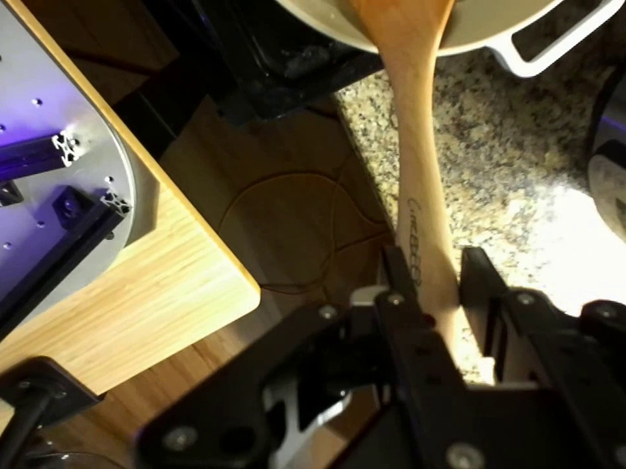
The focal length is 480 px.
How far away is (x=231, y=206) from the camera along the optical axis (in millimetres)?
1470

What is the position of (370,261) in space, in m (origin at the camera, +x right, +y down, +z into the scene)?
(0.196, 0.093, 1.622)

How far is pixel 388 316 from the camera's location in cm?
11.8

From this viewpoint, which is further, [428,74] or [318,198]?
[318,198]

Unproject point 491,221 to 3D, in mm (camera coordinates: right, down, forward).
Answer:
(203, -15, 529)

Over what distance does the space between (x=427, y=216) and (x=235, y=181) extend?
130.2 cm

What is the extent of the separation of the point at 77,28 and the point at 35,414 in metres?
1.017

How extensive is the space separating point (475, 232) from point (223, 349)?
136.7cm

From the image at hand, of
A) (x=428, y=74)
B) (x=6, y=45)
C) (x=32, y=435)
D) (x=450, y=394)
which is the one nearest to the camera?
(x=450, y=394)

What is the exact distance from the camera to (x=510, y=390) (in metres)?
0.093

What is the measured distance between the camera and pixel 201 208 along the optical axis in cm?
146.9

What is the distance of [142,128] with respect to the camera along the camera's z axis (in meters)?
0.605

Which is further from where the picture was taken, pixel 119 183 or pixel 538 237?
pixel 538 237

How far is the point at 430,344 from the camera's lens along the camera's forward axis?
0.099 meters

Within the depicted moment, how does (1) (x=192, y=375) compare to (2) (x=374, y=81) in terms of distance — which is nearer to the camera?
(2) (x=374, y=81)

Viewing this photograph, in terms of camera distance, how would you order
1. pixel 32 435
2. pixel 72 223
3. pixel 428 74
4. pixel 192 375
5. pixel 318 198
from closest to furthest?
pixel 428 74
pixel 72 223
pixel 32 435
pixel 318 198
pixel 192 375

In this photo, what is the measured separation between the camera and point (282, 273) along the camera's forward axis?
159.9 cm

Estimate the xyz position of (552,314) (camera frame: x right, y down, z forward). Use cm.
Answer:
(6.1, 2.0, 11.7)

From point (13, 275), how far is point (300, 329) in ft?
1.528

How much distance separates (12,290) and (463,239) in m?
0.461

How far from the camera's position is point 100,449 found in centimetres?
195.9

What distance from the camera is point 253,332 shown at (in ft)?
5.607

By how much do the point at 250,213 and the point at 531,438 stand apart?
4.683 feet
